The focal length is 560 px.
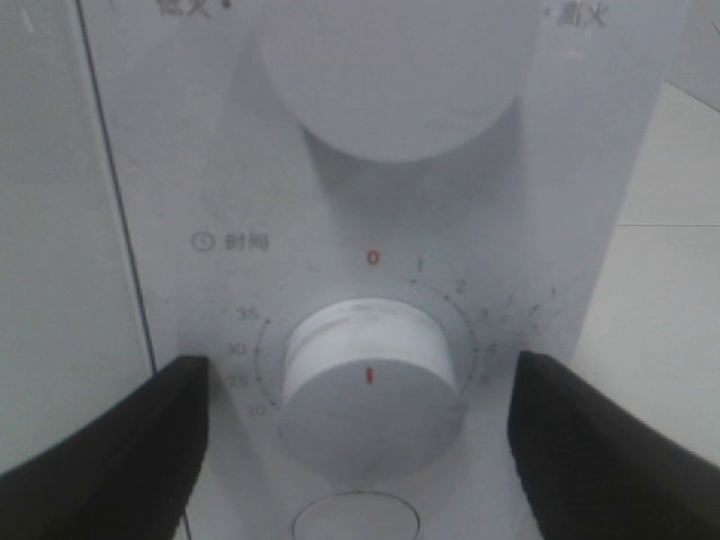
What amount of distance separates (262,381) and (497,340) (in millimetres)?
53

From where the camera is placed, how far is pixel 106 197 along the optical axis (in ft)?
0.333

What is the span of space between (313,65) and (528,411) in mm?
77

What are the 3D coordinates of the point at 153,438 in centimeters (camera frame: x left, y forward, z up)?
(3.3, 8.9, -3.0)

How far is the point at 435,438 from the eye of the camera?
11.4 cm

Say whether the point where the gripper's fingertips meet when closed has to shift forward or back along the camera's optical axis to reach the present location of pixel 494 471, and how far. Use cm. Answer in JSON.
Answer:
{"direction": "forward", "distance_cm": 2.7}

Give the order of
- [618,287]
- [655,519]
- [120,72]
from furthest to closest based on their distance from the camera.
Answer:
[618,287] > [120,72] > [655,519]

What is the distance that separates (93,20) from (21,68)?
0.58 inches

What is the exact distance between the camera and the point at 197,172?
99 millimetres

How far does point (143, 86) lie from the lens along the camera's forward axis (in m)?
0.091

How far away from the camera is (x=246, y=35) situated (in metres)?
0.087

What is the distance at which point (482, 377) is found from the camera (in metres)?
0.128

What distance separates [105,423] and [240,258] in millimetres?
36

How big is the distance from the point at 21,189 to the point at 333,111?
0.200 ft

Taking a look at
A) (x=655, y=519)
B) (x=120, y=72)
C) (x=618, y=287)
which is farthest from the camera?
(x=618, y=287)

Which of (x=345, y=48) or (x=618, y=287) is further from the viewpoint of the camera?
(x=618, y=287)

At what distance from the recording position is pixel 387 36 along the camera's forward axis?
7.3 cm

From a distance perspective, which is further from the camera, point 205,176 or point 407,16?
point 205,176

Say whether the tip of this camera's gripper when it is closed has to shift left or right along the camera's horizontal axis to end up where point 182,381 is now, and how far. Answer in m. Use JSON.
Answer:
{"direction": "left", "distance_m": 0.032}

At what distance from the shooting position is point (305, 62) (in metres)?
0.075

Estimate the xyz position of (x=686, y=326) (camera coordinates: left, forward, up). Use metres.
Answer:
(-0.185, 0.321, -0.044)

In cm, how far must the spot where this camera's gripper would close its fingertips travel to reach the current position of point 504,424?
4.1

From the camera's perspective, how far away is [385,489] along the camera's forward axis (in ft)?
0.487

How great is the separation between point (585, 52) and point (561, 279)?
0.147ft

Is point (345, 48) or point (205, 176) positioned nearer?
point (345, 48)

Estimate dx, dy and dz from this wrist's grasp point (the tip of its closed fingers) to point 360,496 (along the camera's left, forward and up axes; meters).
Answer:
(0.000, 0.029, -0.034)

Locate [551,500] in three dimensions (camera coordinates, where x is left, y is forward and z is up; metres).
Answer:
(-0.034, 0.101, -0.045)
